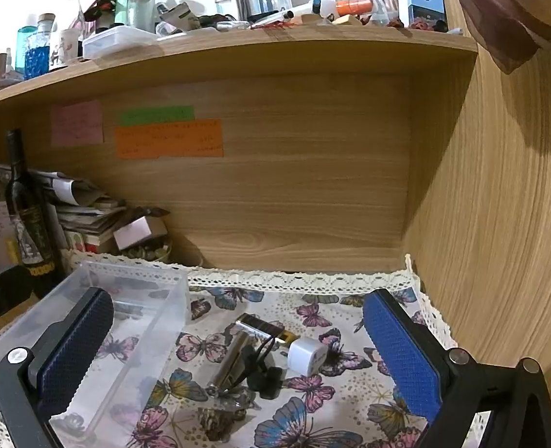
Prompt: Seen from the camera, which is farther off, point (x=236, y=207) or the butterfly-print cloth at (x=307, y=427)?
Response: Point (x=236, y=207).

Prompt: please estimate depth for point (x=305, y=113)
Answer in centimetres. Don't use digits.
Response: Forty-six centimetres.

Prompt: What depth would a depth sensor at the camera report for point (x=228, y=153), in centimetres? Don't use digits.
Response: Forty-nine centimetres.

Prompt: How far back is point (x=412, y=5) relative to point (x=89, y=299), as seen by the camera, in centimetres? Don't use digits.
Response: Sixteen centimetres.

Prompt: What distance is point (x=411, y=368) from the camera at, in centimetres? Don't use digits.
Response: Eight centimetres.

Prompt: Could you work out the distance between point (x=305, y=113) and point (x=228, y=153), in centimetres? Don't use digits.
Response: Fourteen centimetres.

